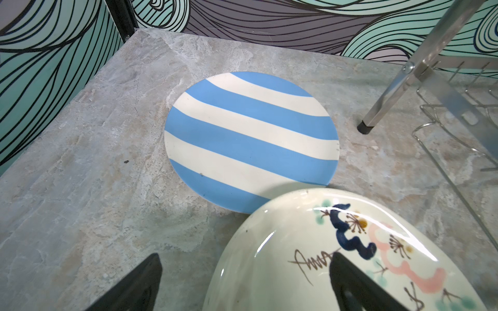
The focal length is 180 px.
How far is the striped plate at column 251, row 141 displaced sideways from the gripper fingers?

1.0 cm to the right

how much do i slide the jaws over and up or down so they're lined up on the painted plate at column 272, row 268

2.2 cm to the right / 4.2 cm down

How much more forward travel do the fingers need to be level with the striped plate at column 251, row 141?

12.9 cm

